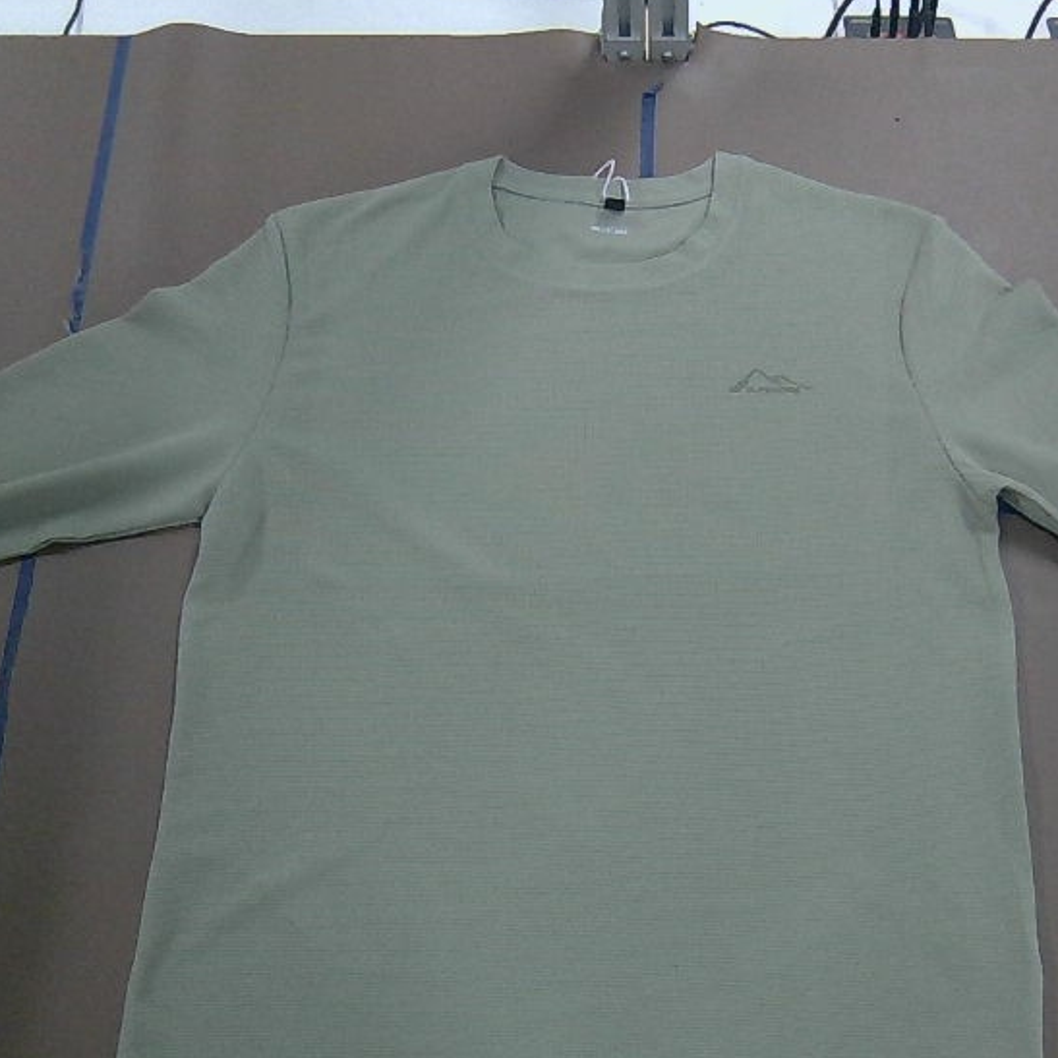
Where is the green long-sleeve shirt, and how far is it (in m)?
(588, 724), 0.845 m
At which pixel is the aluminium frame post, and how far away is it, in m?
(645, 20), 0.991 m
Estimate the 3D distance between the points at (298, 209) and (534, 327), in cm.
20.2
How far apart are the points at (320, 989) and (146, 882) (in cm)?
12.5
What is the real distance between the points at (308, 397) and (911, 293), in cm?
42.9
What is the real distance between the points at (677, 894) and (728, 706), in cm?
12.3
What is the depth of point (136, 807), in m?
0.824
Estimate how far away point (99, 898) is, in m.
0.801
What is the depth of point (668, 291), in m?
0.943
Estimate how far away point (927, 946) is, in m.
0.794
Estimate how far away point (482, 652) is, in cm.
85.9
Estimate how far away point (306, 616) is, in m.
0.865
